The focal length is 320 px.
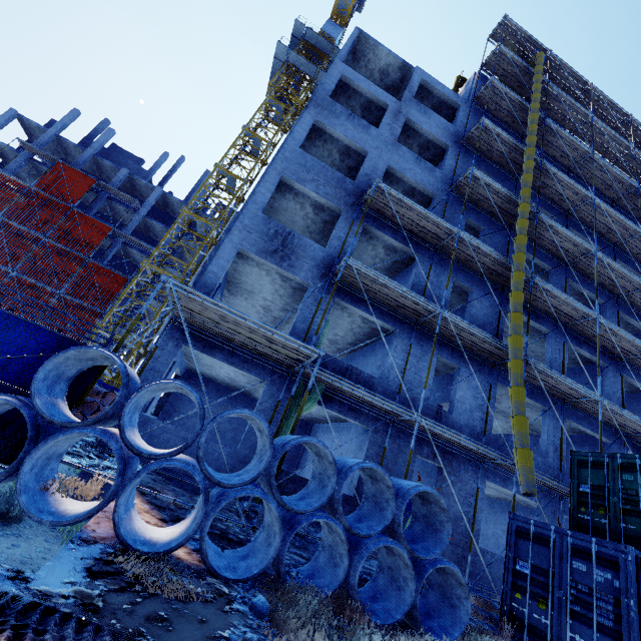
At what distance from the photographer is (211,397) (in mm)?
17156

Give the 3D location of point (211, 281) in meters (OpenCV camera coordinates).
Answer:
(-3.67, -1.30, 10.83)

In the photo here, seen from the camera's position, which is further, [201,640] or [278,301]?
[278,301]

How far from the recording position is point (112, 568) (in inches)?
151

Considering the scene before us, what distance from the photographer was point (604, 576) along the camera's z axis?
21.3 feet

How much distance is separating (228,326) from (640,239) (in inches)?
974

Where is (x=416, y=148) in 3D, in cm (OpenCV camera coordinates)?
(571, -1026, 1914)

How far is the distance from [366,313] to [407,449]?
514 cm

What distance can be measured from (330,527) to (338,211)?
1177 cm

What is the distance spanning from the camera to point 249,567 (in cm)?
488

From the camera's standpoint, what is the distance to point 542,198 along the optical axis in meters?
19.4

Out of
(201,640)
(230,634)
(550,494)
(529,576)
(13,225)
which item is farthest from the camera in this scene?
(13,225)

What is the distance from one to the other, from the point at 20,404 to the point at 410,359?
11.2 metres

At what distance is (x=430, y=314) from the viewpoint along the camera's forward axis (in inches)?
480

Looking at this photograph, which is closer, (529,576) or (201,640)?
(201,640)

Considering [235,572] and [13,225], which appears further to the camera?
[13,225]

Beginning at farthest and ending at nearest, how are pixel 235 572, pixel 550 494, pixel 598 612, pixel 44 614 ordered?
pixel 550 494 > pixel 598 612 > pixel 235 572 > pixel 44 614

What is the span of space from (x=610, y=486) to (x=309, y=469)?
11.3 meters

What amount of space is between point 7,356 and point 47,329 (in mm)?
724

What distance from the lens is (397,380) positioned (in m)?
12.1

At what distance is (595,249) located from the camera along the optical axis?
1638 cm

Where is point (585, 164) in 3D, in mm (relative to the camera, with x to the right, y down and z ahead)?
(16957, -9969, 20516)

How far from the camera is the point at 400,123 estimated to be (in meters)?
16.9
